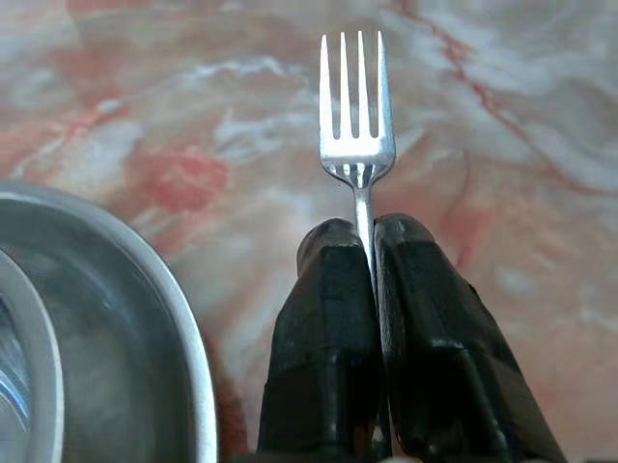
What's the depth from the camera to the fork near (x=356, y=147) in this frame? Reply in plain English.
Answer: Judging by eye, the fork near (x=356, y=147) is 0.123 metres from the camera.
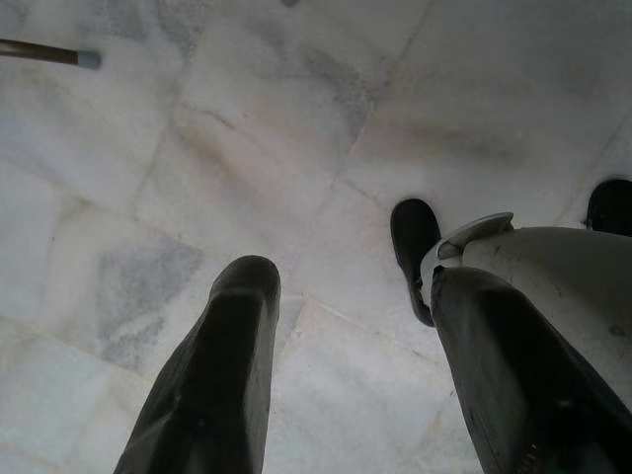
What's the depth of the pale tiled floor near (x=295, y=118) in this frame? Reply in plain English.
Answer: Judging by eye, the pale tiled floor near (x=295, y=118) is 0.625 metres from the camera.
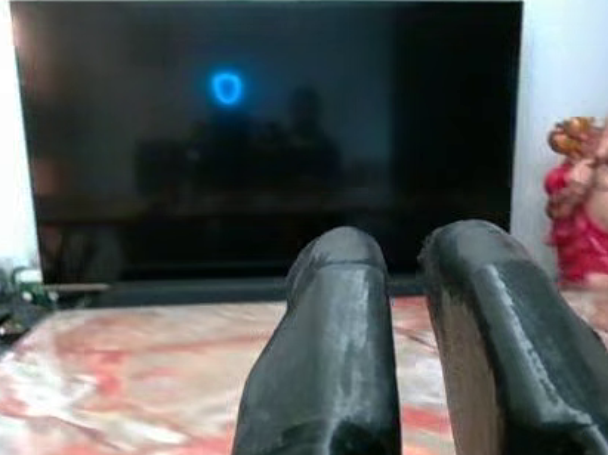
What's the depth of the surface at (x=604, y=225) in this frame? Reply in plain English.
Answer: Judging by eye, the surface at (x=604, y=225) is 1.280 metres from the camera.
